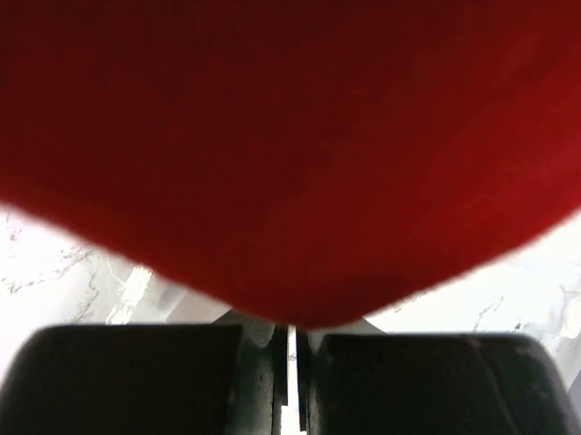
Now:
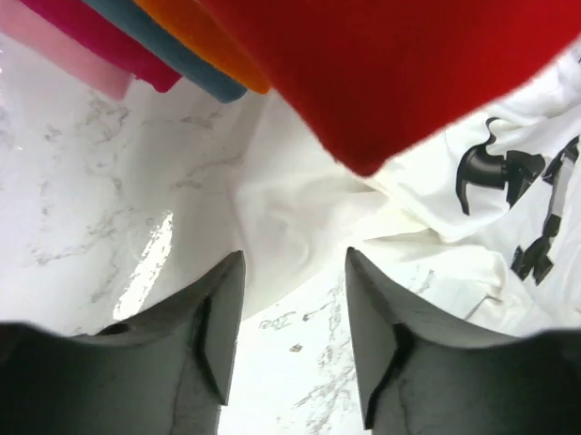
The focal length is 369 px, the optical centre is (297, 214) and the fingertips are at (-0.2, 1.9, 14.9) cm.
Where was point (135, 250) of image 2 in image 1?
[115, 273]
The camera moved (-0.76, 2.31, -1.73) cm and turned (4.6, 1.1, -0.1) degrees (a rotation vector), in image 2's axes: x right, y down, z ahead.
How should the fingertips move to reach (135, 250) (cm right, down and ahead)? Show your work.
Match in image 1: (115, 273)
Lens distortion: small
With the camera's turn undone = (115, 273) rotated by (-4.6, -1.1, 0.1) degrees = (103, 304)
Parallax in y = 304 - 250 = 54 px
Pixels from centre = 304 - 214 = 90 px
Depth = (focal length · move down - pixels from centre · move ahead) / parallax = (369 · 2.31 - 90 · (-1.73)) / 54 = (852.39 - (-155.7)) / 54 = 1008.09 / 54 = 18.7 cm
Right of the camera = (x - centre x) · depth / focal length = (135 - 297) · 18.7 / 369 = -8.2 cm
Down from the camera = (y - centre y) · depth / focal length = (250 - 214) · 18.7 / 369 = 1.8 cm
From the fingertips = (right, down, depth) - fingertips = (-8.2, 1.8, 18.7) - (-0.2, 1.9, 14.9) = (-8.0, -0.1, 3.8) cm
Between the fingers? no
